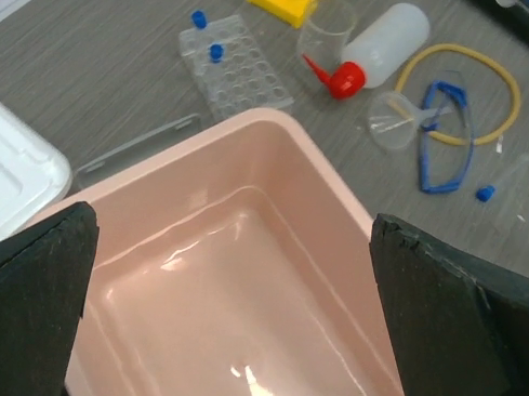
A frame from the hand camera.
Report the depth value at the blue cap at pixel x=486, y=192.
494 millimeters
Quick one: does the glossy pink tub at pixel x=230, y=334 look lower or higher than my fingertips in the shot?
lower
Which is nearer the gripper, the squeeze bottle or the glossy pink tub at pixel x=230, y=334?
the glossy pink tub
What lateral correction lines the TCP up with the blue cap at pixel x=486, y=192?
right by 263 millimeters
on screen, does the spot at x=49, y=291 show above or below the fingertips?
below
